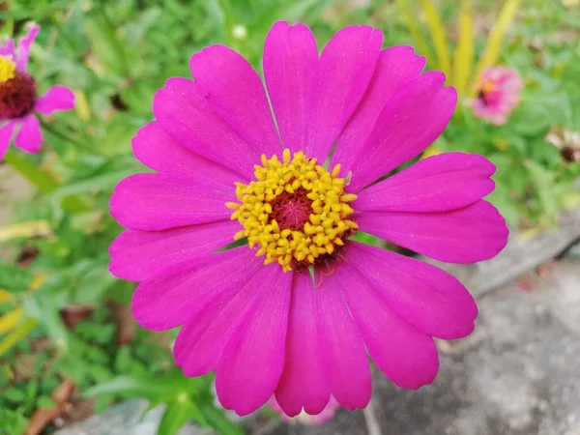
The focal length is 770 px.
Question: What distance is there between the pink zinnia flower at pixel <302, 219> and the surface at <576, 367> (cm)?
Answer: 11.4 cm

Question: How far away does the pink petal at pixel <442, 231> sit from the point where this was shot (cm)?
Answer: 12.3 cm

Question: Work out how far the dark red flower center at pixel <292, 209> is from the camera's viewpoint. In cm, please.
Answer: 13.1 cm

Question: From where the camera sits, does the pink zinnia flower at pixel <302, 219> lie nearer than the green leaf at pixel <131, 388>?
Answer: yes

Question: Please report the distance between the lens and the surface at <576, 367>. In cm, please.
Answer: 20.7 cm

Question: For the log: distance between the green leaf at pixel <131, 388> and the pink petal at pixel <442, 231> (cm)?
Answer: 8.6 cm

